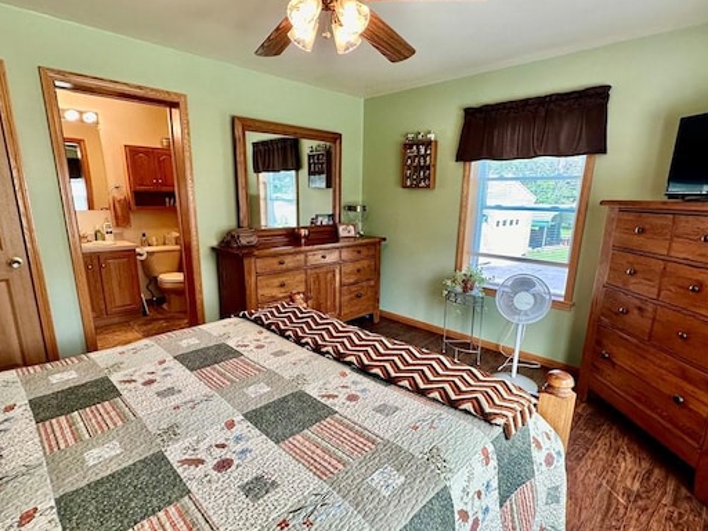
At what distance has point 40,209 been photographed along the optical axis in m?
2.32

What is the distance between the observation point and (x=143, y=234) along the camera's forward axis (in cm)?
435

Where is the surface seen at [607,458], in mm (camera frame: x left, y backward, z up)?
(-1373, -1888, -1049)

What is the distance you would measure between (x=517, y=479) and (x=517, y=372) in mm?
1919

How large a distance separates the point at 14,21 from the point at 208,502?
9.28 feet

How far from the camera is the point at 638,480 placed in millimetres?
1733

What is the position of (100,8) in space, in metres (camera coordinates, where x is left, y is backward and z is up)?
(1.44, -2.17, 1.45)

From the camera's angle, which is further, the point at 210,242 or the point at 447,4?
the point at 210,242

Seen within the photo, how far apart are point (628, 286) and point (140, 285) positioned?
4438mm

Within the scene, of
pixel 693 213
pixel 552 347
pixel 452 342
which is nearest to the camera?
pixel 693 213

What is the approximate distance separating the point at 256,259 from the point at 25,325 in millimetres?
1520

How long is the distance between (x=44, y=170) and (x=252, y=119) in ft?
4.96

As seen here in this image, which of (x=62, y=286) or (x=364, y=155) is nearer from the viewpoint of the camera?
(x=62, y=286)

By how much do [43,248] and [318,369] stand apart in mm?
2114

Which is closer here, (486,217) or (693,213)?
(693,213)

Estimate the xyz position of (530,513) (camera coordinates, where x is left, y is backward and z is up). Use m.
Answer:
(-0.57, -1.12, -0.81)

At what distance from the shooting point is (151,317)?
13.2 feet

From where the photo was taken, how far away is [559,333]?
2.85 m

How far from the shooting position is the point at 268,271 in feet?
9.90

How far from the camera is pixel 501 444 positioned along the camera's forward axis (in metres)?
1.06

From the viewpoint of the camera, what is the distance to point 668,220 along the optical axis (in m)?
1.87

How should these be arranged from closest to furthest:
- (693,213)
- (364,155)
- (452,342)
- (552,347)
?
(693,213) < (552,347) < (452,342) < (364,155)

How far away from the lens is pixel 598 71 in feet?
8.37
